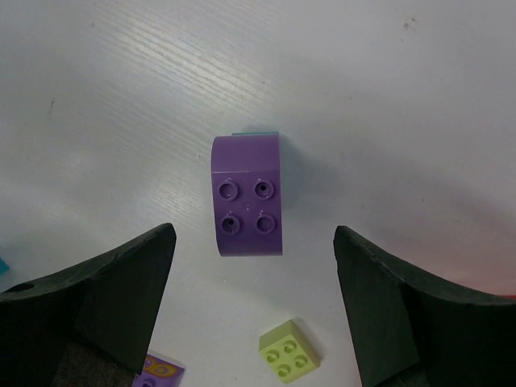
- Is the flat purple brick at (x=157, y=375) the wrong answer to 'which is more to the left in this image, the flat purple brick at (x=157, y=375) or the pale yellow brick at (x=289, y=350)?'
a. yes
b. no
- b
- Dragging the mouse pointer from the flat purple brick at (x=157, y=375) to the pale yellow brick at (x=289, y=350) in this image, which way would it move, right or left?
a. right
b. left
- a
